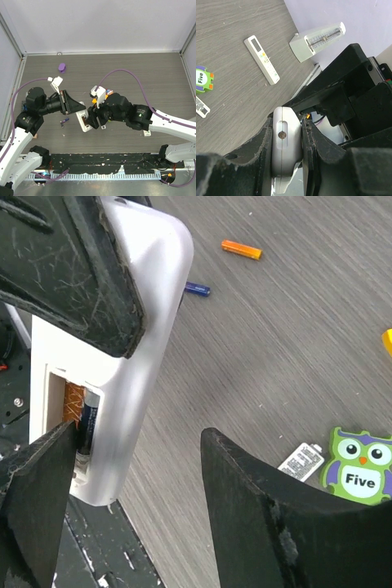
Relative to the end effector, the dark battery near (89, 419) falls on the left.
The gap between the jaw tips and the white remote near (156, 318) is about 0.059 m.
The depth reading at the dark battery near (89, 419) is 0.136 m.
